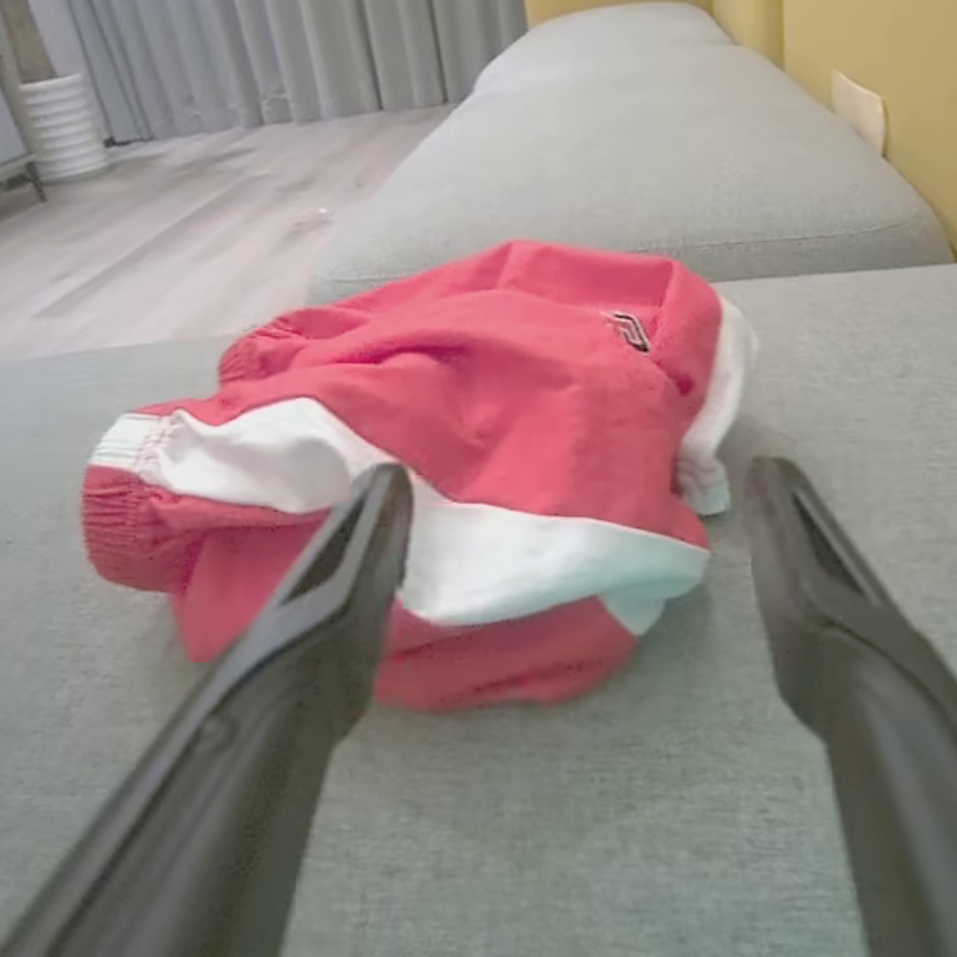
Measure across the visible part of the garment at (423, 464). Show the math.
Actual size ~ 18.0 cm
Edge pixels: (120, 418), (717, 510)
Apparent size = sqrt((717 - 120)**2 + (510 - 418)**2) = 604 px
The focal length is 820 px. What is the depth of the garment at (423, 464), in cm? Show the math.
Distance = focal length * actual size / apparent size = 820 * 18.0 / 604 = 24.4 cm
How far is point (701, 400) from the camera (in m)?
0.26
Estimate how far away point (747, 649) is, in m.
0.22
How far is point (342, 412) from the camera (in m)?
0.21
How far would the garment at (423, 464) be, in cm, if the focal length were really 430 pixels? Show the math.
Distance = focal length * actual size / apparent size = 430 * 18.0 / 604 = 12.8 cm
